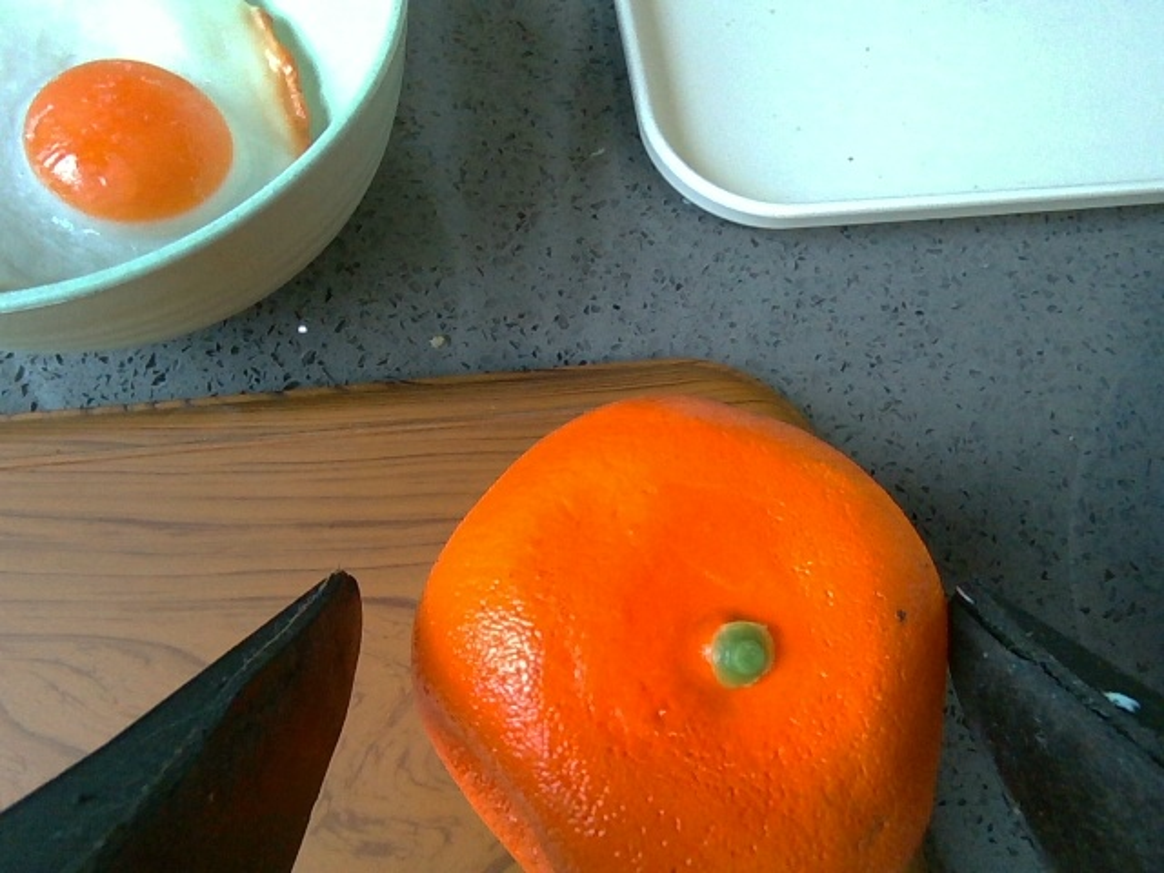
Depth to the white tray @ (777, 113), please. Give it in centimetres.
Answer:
19.8 cm
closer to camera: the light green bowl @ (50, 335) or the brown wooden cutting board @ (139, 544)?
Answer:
the light green bowl
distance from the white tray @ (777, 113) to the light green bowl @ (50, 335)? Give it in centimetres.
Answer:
17.8 cm
